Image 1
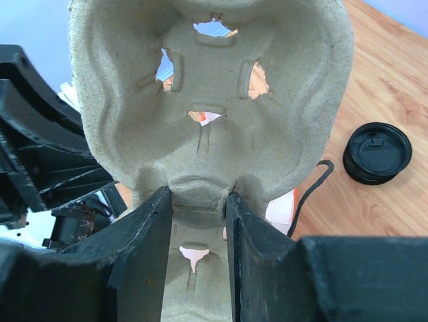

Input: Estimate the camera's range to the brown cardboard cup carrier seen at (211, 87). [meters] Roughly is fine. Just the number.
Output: 0.15
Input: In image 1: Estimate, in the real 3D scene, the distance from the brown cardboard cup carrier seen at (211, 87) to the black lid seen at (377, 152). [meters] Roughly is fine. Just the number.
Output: 0.42
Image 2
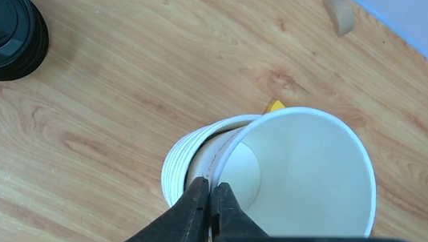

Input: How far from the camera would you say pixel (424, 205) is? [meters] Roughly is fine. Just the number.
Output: 0.49
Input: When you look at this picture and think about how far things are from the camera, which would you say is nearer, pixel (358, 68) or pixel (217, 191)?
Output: pixel (217, 191)
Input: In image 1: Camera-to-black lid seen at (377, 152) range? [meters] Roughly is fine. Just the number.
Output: 0.47
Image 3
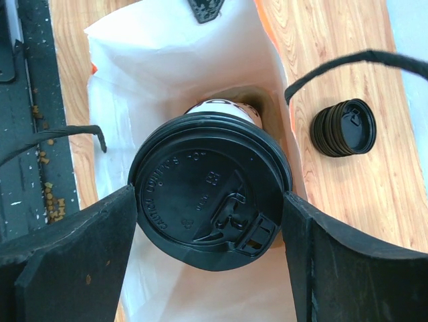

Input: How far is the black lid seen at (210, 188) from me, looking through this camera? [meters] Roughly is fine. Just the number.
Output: 0.14
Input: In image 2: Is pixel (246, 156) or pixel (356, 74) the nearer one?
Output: pixel (246, 156)
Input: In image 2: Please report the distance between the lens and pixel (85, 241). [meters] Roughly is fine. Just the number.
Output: 0.38
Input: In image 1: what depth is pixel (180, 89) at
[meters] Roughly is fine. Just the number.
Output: 0.15
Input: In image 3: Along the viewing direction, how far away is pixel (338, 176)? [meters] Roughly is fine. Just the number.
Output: 0.54
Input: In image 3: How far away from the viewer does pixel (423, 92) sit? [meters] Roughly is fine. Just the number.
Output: 0.62
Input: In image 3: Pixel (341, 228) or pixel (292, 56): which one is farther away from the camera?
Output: pixel (292, 56)
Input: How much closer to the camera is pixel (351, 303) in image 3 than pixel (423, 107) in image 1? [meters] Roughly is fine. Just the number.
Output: 0.47
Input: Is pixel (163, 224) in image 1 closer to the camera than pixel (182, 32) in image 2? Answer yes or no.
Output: Yes
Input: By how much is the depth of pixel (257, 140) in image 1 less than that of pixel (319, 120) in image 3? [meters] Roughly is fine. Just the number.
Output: 0.35
